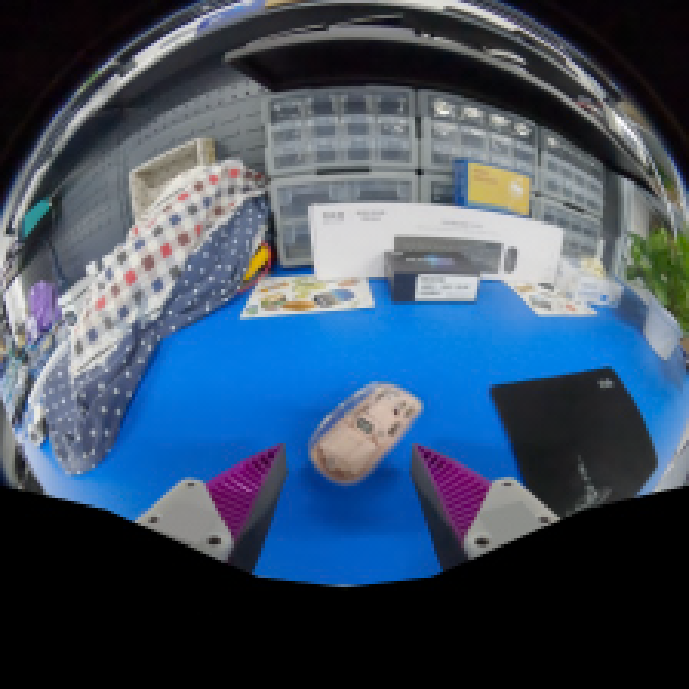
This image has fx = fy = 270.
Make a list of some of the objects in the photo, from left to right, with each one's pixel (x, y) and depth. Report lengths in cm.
checkered polka dot cloth: [139, 275]; 30.7 cm
woven basket: [146, 183]; 48.9 cm
clear plastic drawer cabinet: [290, 198]; 45.6 cm
sticker sheet: [296, 293]; 45.9 cm
white product box: [349, 241]; 44.7 cm
clear plastic container: [361, 429]; 21.5 cm
clear plastic drawer cabinet: [370, 127]; 37.1 cm
small black box: [410, 275]; 38.6 cm
yellow box: [478, 186]; 37.0 cm
sticker sheet: [545, 302]; 40.8 cm

